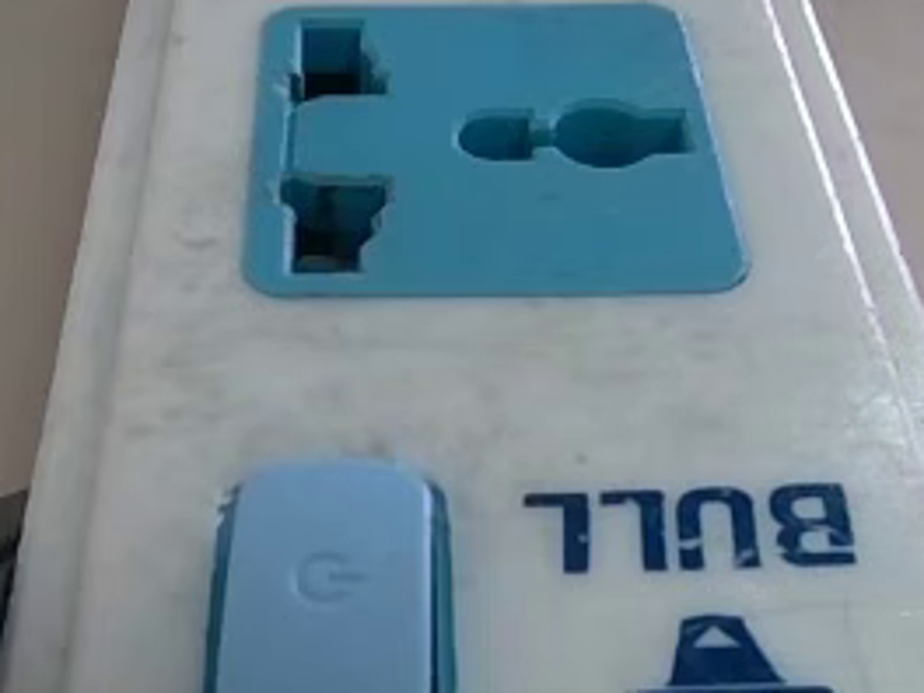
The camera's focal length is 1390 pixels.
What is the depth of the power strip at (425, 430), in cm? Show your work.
Real size ≈ 5.8 cm
Edge pixels: (19, 579), (893, 259)
Apparent size = √((893 - 19)² + (579 - 259)²) = 931 px
Depth = focal length · real size / apparent size = 1390 · 5.8 / 931 = 8.7 cm
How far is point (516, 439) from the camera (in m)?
0.080
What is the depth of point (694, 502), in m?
0.077
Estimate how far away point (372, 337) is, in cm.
8.6
